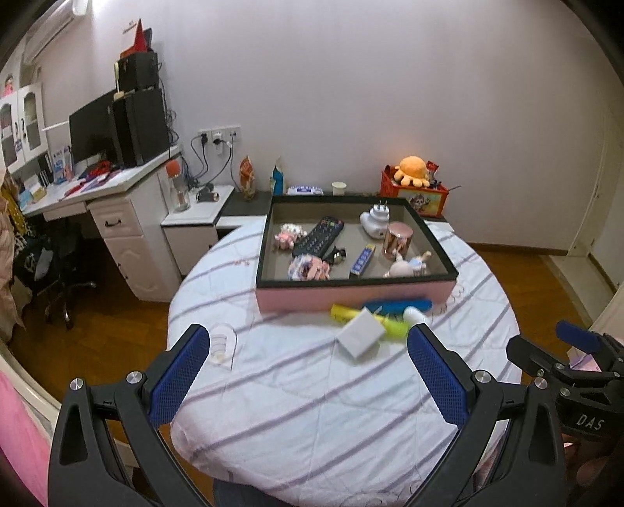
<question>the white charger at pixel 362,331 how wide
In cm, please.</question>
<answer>about 5.0 centimetres</answer>
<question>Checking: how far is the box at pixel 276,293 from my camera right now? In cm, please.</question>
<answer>about 29.7 centimetres</answer>
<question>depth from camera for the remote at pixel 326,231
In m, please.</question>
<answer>about 0.437 metres</answer>
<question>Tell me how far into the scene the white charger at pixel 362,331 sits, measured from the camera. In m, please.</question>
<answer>about 0.267 metres</answer>
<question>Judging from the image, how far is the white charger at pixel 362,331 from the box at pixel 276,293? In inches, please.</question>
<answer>about 4.6 inches</answer>
